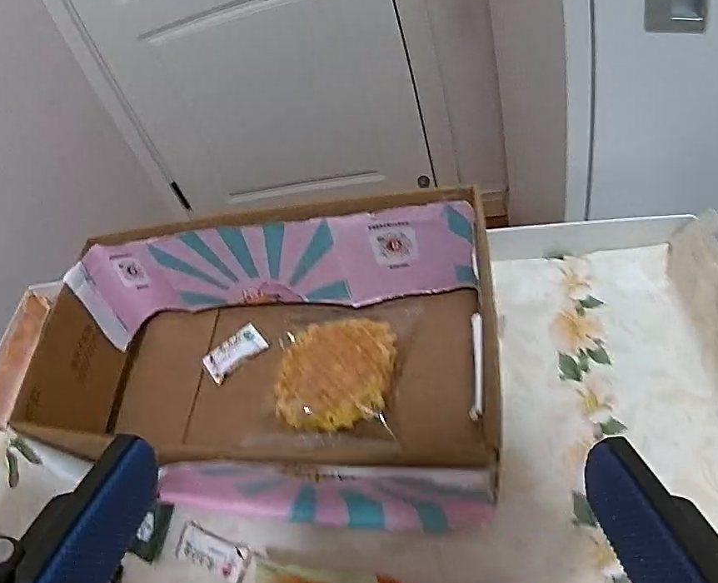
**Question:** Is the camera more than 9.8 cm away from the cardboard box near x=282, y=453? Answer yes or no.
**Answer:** Yes.

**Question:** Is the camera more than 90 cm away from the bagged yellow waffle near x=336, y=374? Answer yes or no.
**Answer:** No.

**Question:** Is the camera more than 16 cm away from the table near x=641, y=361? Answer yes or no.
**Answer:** Yes.

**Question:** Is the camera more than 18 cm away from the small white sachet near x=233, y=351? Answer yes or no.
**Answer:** Yes.

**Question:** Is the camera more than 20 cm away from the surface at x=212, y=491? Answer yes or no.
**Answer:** Yes.

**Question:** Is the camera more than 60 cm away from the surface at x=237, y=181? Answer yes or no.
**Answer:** Yes.

